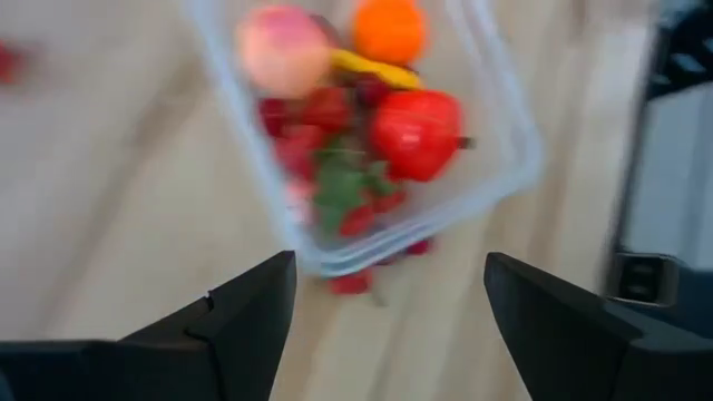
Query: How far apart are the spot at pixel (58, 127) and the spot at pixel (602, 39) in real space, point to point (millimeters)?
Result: 481
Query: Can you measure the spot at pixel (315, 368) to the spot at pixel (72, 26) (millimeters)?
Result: 244
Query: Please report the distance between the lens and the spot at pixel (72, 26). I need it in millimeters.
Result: 199
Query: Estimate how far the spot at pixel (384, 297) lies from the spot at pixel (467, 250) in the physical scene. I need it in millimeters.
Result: 80
